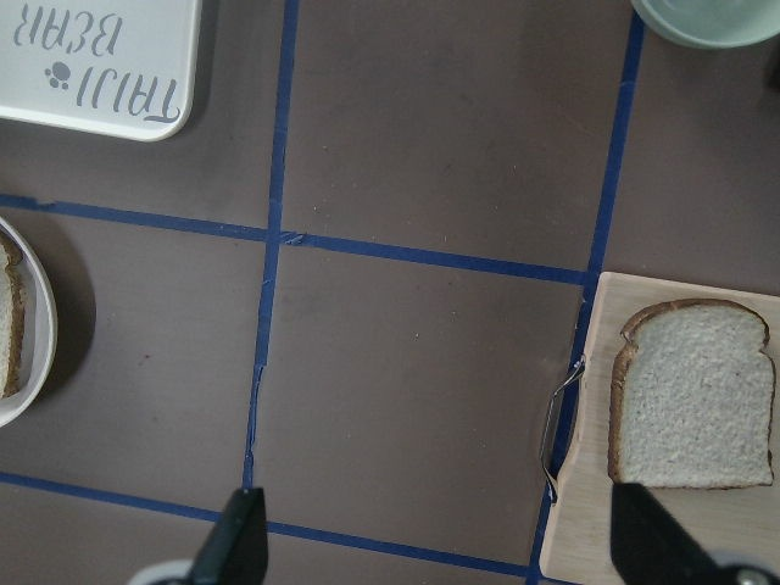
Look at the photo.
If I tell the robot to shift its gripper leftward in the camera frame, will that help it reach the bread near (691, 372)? No.
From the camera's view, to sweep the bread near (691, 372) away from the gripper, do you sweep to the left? No.
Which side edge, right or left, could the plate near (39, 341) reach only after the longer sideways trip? Right.
